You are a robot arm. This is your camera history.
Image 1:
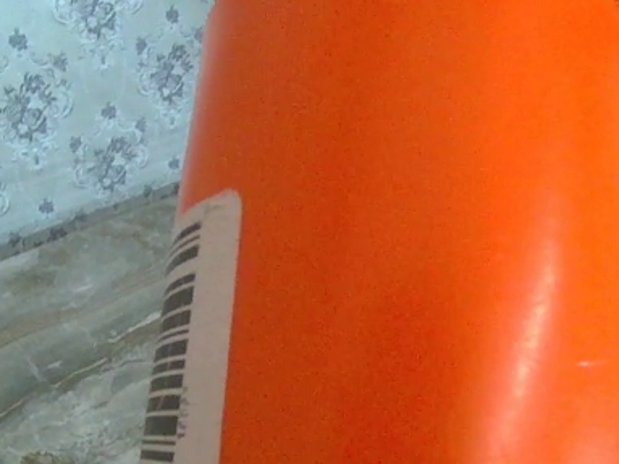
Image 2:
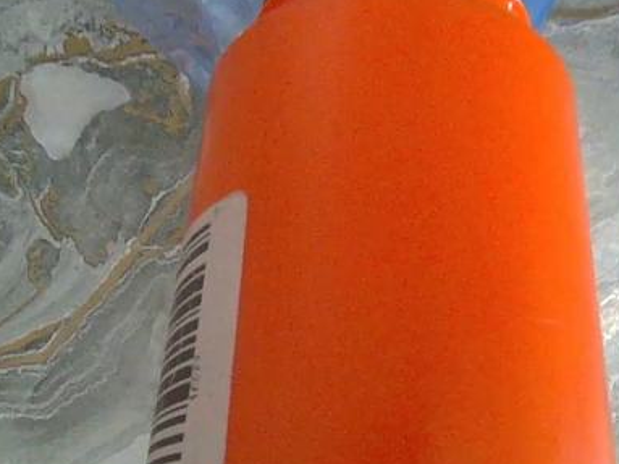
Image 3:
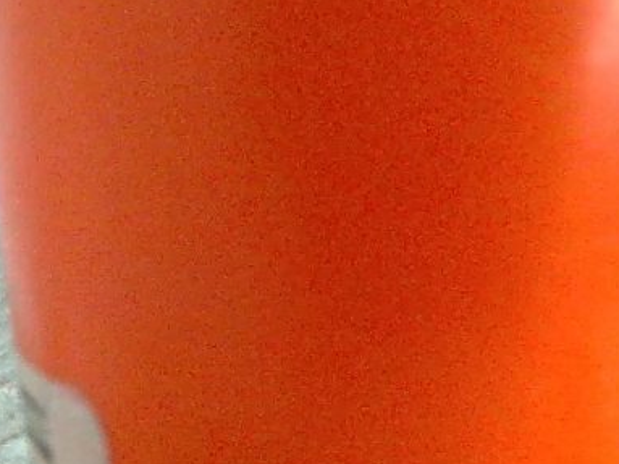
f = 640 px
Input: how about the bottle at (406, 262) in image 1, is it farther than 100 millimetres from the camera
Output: no
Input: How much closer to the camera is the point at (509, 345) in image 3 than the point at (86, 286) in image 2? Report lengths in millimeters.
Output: 100
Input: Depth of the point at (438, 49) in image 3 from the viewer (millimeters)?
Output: 40
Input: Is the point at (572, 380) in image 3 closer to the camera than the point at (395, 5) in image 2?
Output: yes
